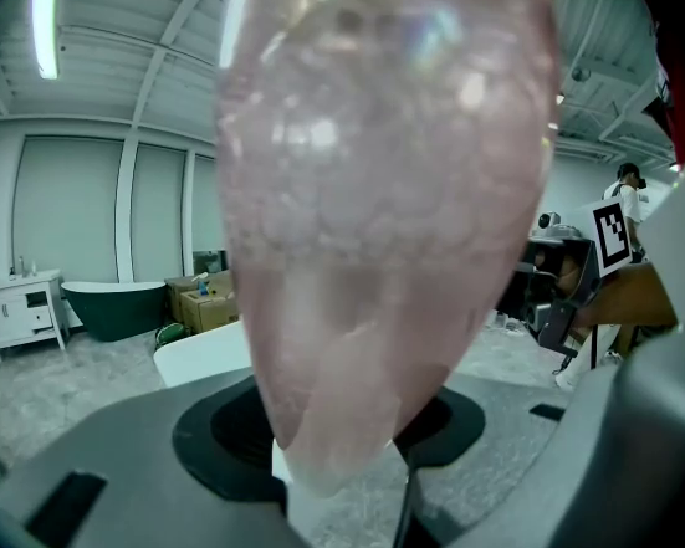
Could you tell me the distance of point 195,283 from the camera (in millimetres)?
1995

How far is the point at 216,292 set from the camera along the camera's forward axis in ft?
5.967

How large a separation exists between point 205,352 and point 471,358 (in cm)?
214.7

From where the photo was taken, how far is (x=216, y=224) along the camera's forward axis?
9.744ft

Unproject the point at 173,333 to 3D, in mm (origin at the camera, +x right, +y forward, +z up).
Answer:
(-1562, 1320, -573)

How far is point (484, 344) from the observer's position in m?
1.807

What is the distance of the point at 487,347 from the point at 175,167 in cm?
497.9

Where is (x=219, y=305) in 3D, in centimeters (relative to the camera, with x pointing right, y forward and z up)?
(-122.2, 163.8, -31.8)

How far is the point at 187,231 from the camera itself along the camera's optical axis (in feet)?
7.811

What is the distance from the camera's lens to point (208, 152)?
8.095 ft

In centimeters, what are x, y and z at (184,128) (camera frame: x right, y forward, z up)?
(-236.6, 184.3, 224.7)

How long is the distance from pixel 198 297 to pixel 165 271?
1.449 metres

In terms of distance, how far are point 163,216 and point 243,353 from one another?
2.897 metres

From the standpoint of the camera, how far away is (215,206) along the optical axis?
2.893m

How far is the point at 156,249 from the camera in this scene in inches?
81.66

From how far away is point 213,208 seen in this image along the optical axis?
2.853m

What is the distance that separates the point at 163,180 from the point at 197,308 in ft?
7.650
